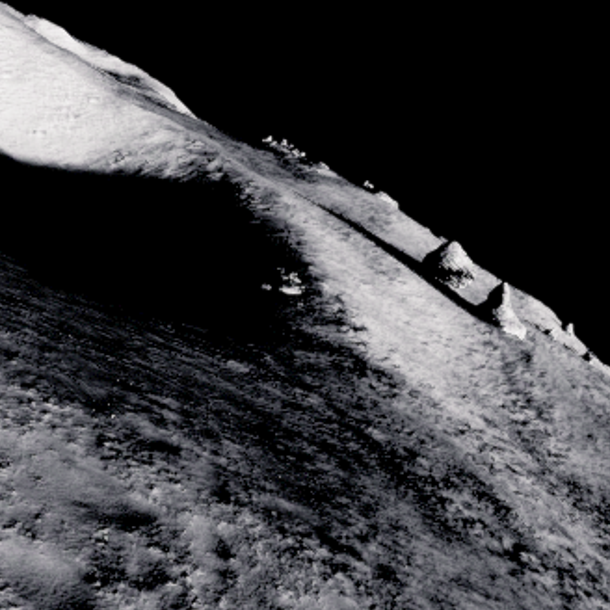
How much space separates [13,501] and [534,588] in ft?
48.5

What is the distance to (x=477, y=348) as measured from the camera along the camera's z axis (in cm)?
7820

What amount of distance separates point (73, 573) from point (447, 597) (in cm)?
785

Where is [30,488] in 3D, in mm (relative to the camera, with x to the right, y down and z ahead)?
(-2744, 1813, 5781)

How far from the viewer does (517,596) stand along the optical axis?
14.9 meters

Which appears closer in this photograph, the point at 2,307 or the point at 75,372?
the point at 75,372

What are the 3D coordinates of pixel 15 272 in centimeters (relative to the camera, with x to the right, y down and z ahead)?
(-744, -81, 1424)

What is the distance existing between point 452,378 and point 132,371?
53.9 meters

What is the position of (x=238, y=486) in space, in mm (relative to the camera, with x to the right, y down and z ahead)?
(-1093, 2715, 9475)

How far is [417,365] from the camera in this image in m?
55.0

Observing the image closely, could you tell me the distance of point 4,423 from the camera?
21.0 ft

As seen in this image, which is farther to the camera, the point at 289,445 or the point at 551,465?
the point at 551,465

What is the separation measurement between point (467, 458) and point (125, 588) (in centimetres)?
2774

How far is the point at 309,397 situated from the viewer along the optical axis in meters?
23.2

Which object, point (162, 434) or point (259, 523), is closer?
point (259, 523)

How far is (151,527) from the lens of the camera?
6.71 metres

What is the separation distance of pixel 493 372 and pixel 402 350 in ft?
72.6

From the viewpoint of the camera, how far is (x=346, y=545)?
10271 mm

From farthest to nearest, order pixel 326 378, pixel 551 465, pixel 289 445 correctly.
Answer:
pixel 551 465 > pixel 326 378 > pixel 289 445

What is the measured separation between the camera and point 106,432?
7.88m

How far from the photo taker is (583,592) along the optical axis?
20.8m

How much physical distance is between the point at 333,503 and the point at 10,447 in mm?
7290

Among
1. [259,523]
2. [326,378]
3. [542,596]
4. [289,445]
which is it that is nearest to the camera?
[259,523]
